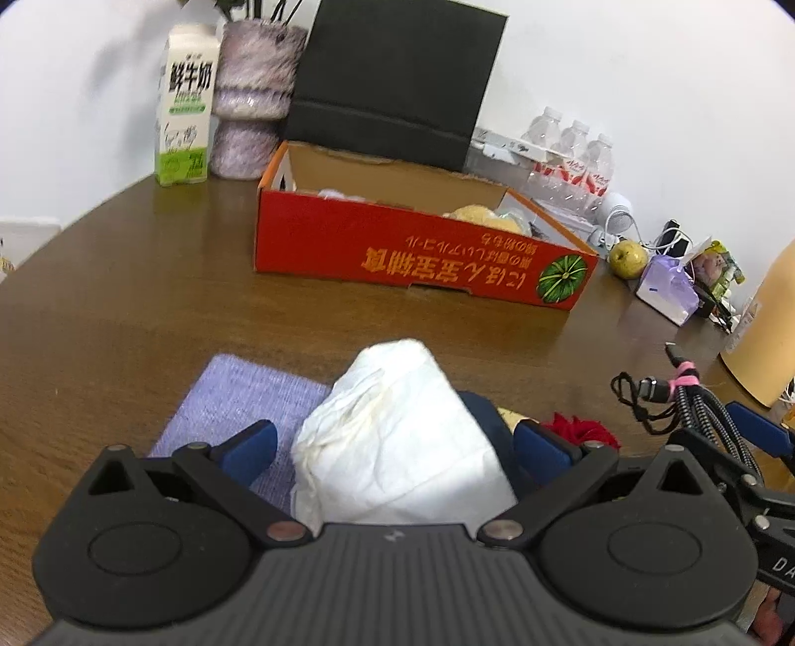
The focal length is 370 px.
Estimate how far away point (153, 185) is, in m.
0.403
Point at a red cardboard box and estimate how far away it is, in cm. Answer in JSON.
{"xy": [393, 238], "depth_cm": 28.2}
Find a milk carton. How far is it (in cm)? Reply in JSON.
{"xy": [189, 68], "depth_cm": 32.7}
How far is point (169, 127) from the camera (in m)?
0.363
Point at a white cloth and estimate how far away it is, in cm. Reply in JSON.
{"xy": [393, 449], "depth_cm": 12.5}
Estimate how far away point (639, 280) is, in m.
0.534
